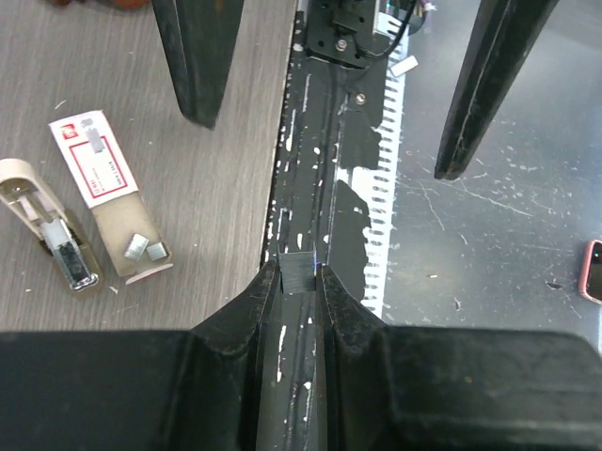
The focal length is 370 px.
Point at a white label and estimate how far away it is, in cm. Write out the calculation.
Position in the image: (85, 136)
Edges: (75, 116), (112, 198)
Span in the image = √((112 - 75)² + (198 - 116)²) = 90 px
True span ≈ 6.6 cm
Distance from the camera = focal length × true span / span in the image = 370 × 6.6 / 90 = 27.1 cm
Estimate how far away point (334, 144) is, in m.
0.364
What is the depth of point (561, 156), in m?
0.476
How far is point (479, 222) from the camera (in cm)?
42.0
